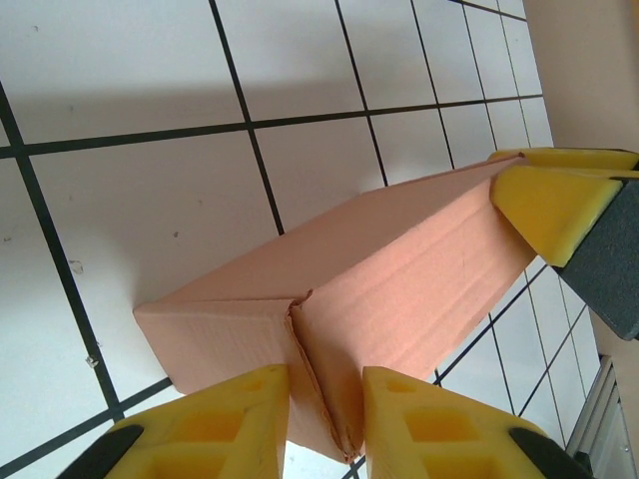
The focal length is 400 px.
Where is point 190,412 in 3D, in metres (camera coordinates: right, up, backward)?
(-0.023, -0.030, -0.070)

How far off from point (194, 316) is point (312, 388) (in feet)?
0.152

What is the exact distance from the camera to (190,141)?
0.180m

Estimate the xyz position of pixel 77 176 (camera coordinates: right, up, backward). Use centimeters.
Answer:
(-9.1, 2.5, -14.8)

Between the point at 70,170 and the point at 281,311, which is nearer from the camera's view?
the point at 281,311

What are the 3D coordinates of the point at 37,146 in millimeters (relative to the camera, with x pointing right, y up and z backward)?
(-101, 34, -140)

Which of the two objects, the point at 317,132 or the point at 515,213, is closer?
the point at 515,213

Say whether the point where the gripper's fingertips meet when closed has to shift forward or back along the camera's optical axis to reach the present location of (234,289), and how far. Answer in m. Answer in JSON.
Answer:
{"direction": "forward", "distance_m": 0.027}

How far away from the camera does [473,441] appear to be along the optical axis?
0.061 m

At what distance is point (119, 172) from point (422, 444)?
0.491 feet

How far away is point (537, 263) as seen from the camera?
45.2 cm

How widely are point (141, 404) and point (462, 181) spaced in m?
0.157

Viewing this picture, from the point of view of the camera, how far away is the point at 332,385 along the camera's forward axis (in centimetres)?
8.6

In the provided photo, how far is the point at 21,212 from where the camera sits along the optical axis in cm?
13.5

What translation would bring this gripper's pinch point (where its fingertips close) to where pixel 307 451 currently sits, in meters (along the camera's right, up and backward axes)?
(-0.007, -0.075, -0.111)

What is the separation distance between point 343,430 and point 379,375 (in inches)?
0.63

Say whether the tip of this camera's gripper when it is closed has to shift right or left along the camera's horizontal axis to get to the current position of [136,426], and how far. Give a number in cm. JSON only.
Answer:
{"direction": "left", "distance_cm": 3.1}

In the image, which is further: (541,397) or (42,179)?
(541,397)

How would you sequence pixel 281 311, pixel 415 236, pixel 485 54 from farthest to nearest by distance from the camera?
pixel 485 54
pixel 415 236
pixel 281 311

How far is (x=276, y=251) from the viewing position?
164 mm

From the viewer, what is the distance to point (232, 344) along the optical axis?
4.13 inches

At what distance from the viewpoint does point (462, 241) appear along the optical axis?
132 millimetres

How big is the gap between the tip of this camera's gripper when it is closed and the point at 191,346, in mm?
53

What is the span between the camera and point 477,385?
33.0cm

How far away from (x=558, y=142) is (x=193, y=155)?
0.558 metres

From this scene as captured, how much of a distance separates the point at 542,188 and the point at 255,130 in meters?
0.136

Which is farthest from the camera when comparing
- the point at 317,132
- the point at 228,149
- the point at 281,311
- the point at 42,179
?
the point at 317,132
